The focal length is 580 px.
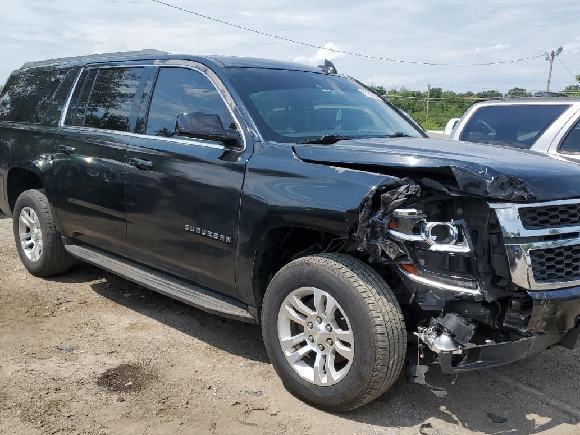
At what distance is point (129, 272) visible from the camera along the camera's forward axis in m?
4.46

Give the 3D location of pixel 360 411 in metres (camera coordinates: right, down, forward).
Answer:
(0.40, 1.11, 3.31)

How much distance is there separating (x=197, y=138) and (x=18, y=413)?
1940 millimetres

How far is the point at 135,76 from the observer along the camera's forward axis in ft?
14.8

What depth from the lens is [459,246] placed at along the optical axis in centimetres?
292

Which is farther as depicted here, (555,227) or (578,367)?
(578,367)

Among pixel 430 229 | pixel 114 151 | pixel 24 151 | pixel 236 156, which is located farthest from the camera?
pixel 24 151

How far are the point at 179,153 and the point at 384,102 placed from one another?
1.86m

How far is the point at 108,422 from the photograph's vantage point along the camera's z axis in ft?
10.3

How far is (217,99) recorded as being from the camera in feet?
12.9

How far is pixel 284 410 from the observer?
3313mm

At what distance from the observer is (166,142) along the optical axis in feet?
13.4

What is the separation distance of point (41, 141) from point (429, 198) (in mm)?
3757

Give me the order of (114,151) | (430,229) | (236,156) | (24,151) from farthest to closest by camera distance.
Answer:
(24,151) → (114,151) → (236,156) → (430,229)

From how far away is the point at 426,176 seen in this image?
10.0 ft

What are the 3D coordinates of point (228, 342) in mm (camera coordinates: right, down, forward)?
(-458, 931, 4308)

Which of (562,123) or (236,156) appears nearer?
(236,156)

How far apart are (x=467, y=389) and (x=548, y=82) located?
51874mm

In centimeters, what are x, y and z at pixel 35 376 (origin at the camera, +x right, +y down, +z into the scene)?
(-163, 102, 368)

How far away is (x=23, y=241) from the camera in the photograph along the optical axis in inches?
228

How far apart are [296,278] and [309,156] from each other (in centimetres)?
70

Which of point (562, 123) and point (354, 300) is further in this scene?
point (562, 123)

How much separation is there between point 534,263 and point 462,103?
3929 centimetres
